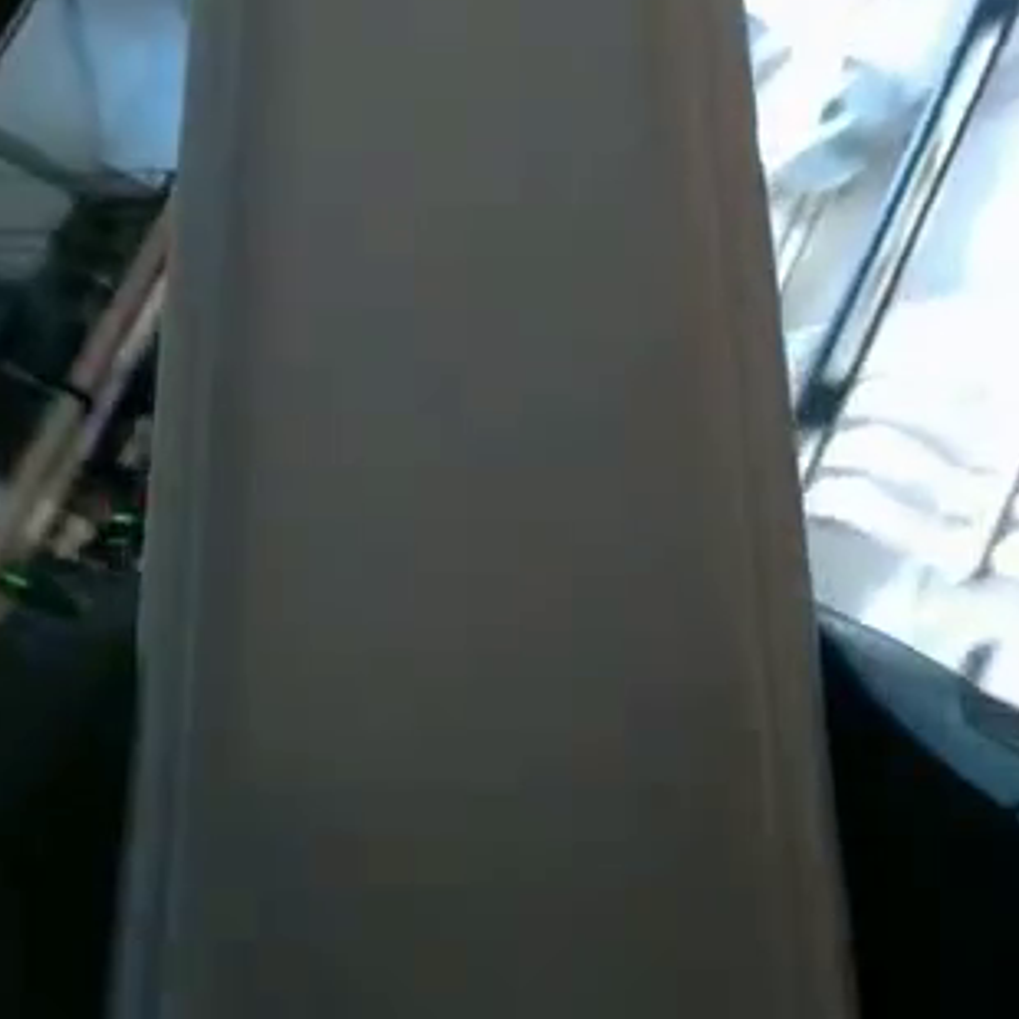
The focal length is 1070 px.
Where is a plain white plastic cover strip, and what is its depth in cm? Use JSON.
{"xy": [481, 810], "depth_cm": 7.7}
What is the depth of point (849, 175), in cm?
324.3
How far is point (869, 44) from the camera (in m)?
3.234
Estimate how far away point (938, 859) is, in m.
0.064
